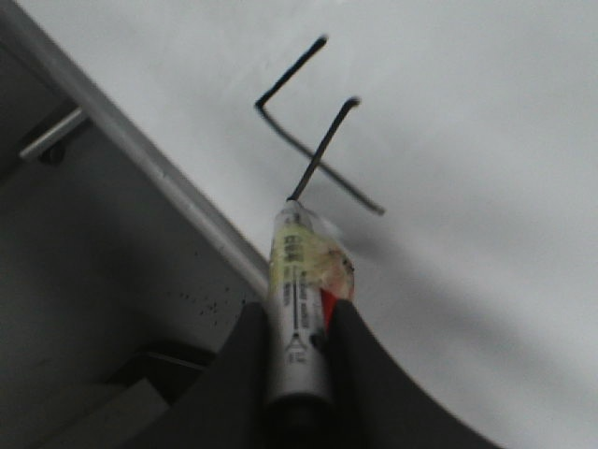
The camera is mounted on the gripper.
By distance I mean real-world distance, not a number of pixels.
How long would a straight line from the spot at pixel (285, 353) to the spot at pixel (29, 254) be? About 1288 mm
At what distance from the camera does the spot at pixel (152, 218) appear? About 1180 mm
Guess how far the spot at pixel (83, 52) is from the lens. About 255 mm
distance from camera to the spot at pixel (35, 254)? About 1178 mm
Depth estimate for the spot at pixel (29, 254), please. About 1179 mm
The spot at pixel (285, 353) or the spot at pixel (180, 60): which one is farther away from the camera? The spot at pixel (180, 60)
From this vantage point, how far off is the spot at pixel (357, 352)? About 89 mm
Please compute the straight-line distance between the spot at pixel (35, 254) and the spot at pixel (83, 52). About 1096 mm
